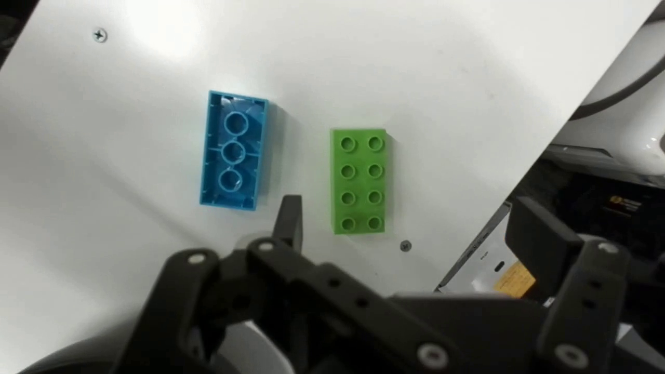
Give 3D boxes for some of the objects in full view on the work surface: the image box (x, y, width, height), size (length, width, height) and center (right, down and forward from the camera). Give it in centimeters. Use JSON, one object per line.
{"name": "blue toy brick", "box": [200, 91, 69, 119], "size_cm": [6.5, 3.1, 2.4], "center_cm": [-5.7, -2.1, 22.5]}

